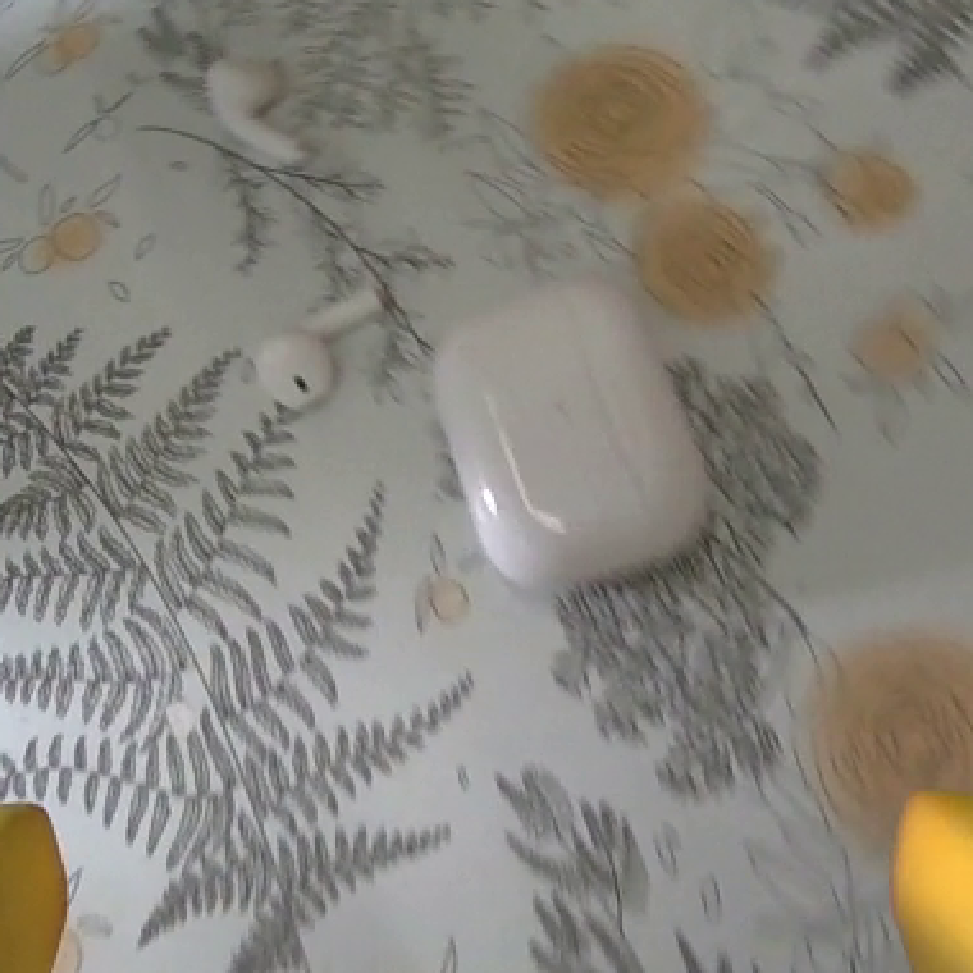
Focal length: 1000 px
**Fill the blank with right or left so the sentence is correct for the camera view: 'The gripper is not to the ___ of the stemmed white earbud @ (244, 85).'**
left

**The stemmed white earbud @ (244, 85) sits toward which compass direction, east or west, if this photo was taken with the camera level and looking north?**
west

